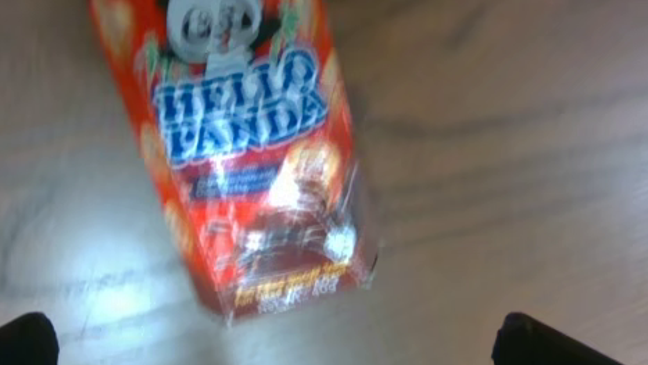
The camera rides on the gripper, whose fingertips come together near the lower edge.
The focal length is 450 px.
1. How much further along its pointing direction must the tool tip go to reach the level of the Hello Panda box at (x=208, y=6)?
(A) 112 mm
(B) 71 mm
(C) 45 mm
B
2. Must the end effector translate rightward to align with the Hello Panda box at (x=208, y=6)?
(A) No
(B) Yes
A
